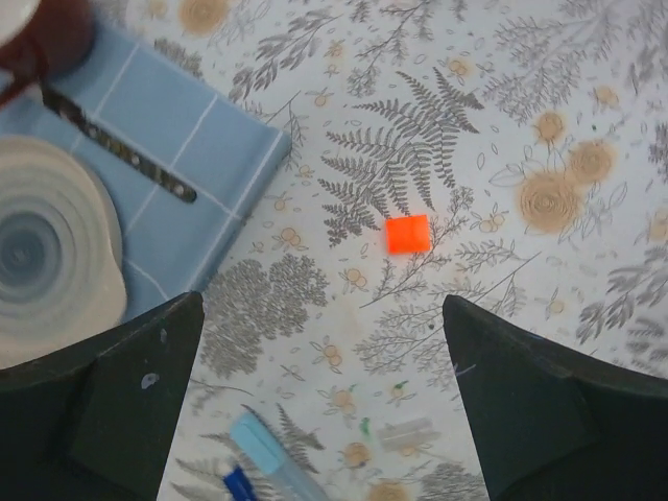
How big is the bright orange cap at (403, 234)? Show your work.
Actual size ≈ 2.9 cm
Edge pixels: (388, 236), (428, 233)
Size in the image = sqrt((428 - 388)^2 + (236 - 233)^2) = 40 px
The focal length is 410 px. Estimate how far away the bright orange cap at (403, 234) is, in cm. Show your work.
Distance = focal length * actual size / size in the image = 410 * 2.9 / 40 = 29.7 cm
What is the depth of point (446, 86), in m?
0.31
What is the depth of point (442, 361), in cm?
30.4
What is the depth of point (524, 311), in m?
0.30
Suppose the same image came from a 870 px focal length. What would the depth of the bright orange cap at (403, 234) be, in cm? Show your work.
Distance = focal length * actual size / size in the image = 870 * 2.9 / 40 = 63.1 cm
